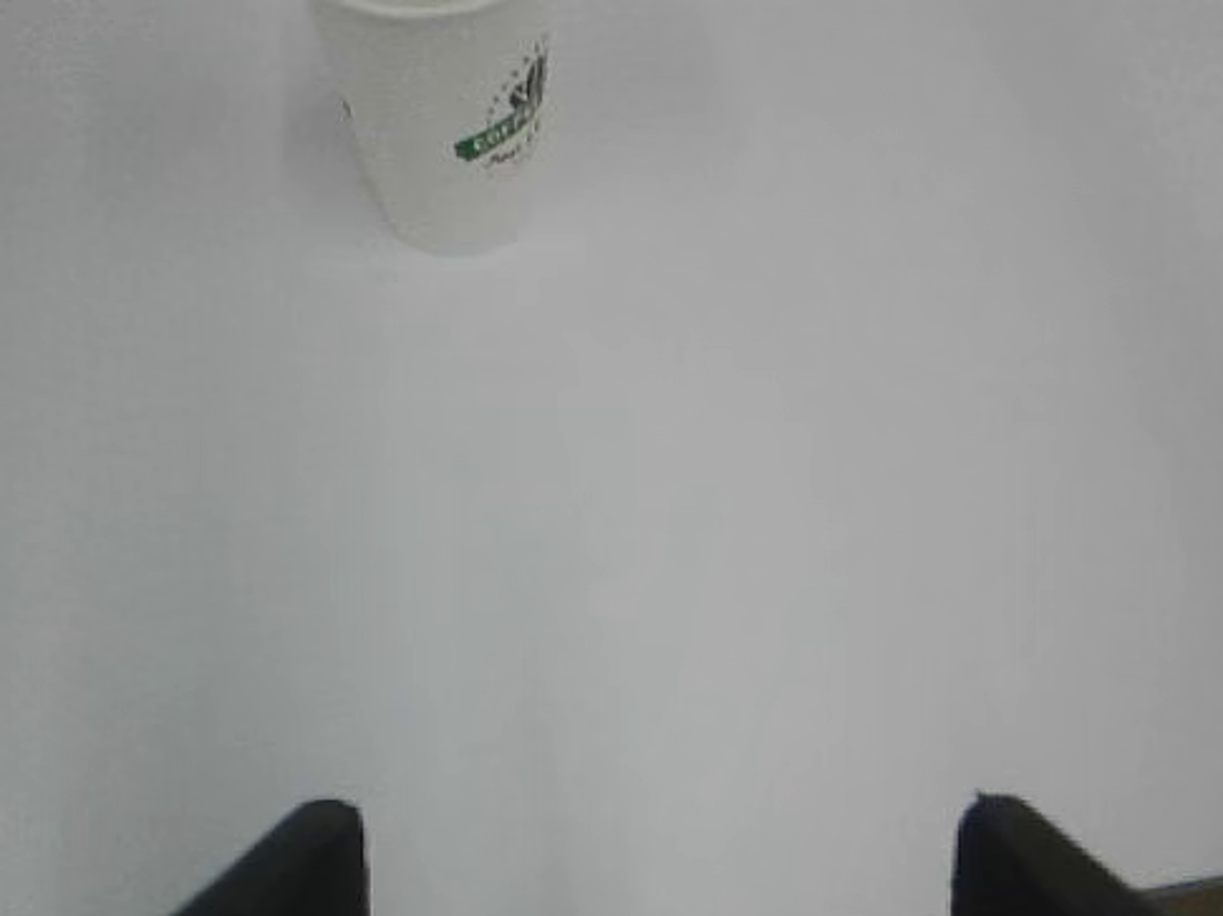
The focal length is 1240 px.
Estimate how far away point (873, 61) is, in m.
0.505
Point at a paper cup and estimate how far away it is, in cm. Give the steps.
Pixel: (440, 76)
Opposite edges: (354, 127), (540, 127)
Span in pixels = 540 − 354 = 186 px
Actual span ≈ 6.0 cm
Depth = focal length × actual span / span in pixels = 1240 × 6.0 / 186 = 40.0 cm
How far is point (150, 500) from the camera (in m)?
0.400
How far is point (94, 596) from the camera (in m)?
0.383
